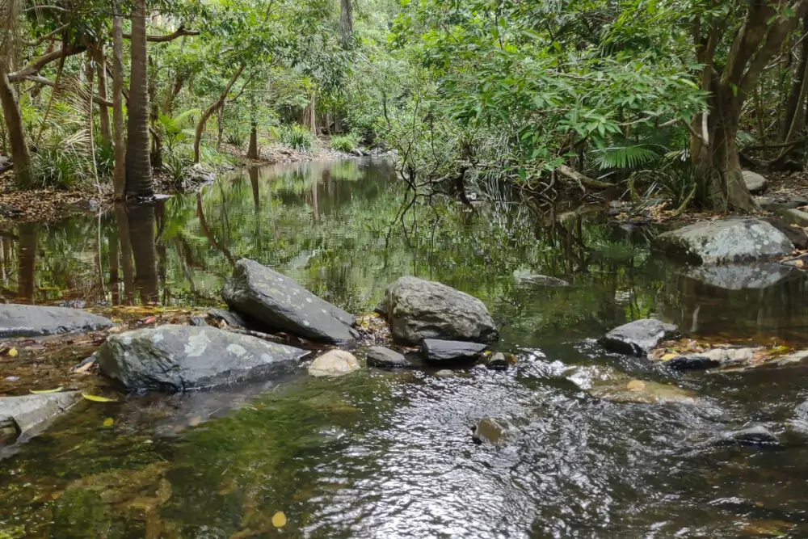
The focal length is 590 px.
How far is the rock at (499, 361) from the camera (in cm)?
480.1
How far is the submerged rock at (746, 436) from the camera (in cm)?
339.3
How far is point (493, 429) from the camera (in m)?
3.57
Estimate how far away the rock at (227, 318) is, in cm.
553.5
